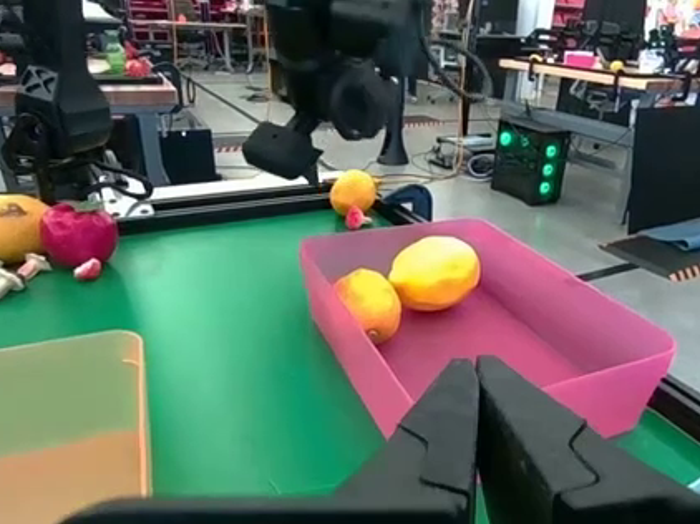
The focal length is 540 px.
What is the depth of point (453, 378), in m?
0.093
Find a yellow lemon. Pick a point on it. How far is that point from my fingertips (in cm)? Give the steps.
Where the fingertips would meet: pixel (464, 384), depth: about 10.9 cm
Yellow lemon: pixel (435, 276), depth: about 46.5 cm
Forward = object depth - fingertip depth = 46.5 - 10.9 = 35.6 cm
Right of the fingertips: about 0.9 cm
Down from the fingertips: about -3.3 cm
Total distance = sqrt(forward^2 + right^2 + down^2) = sqrt(35.6^2 + 0.9^2 + (-3.3)^2) = 35.8 cm
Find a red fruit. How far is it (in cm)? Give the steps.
Pixel: (77, 229)
Edges: (78, 208), (78, 264)
Span in the image = 264 - 208 = 56 px
Real span: about 5.7 cm
Depth = focal length * real span / span in the image = 540 * 5.7 / 56 = 55.0 cm
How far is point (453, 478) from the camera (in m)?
0.062
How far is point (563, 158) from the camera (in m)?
3.516
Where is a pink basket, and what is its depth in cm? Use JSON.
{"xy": [534, 319], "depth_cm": 46.2}
